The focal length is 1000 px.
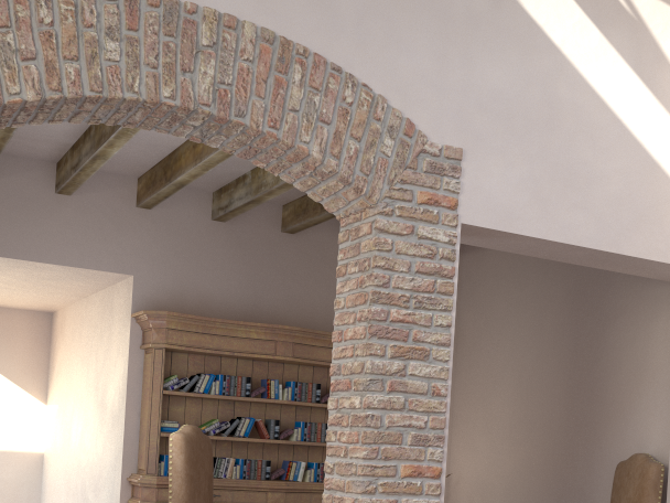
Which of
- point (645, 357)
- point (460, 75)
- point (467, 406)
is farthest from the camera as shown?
point (467, 406)

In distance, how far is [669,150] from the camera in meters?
5.41

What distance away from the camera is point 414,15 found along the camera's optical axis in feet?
15.8

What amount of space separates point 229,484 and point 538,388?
7.50 ft

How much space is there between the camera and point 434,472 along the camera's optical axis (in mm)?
4499

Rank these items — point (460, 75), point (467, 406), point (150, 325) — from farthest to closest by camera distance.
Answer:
point (467, 406)
point (150, 325)
point (460, 75)

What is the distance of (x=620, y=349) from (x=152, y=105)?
3.52 metres

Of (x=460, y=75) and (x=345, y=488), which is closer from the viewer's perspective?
(x=345, y=488)

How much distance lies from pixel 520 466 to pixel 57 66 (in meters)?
4.44

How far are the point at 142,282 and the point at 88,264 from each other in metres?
0.38

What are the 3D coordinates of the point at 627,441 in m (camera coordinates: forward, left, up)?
(6.12, -1.84, -1.18)

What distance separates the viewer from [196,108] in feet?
14.0

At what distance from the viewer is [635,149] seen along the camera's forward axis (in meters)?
5.30

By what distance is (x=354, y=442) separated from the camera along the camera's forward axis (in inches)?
175

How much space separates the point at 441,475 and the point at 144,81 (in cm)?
211

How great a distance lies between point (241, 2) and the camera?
4.43 metres

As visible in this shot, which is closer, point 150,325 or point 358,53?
point 358,53

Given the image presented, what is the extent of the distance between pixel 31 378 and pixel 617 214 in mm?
6182

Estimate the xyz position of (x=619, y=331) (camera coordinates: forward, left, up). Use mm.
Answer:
(6378, -1834, -505)

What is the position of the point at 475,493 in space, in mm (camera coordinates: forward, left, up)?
(7519, -1086, -1854)

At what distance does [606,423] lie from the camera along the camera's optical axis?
6.33 meters

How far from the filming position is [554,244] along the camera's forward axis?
507 cm

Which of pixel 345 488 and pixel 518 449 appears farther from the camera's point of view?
pixel 518 449
